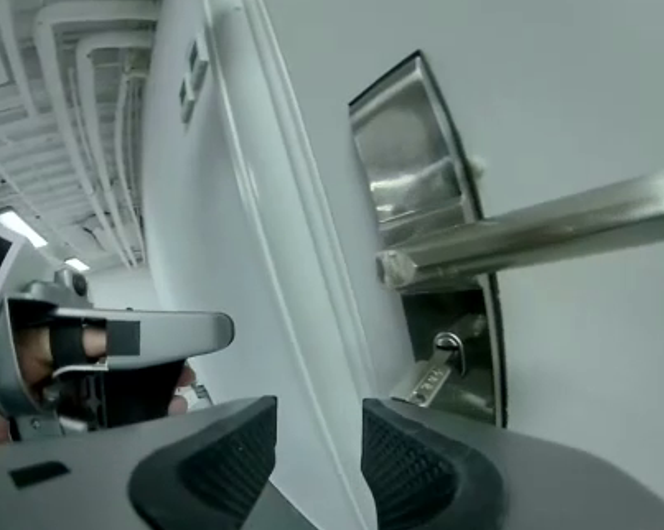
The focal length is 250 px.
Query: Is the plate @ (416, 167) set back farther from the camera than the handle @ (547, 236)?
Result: yes
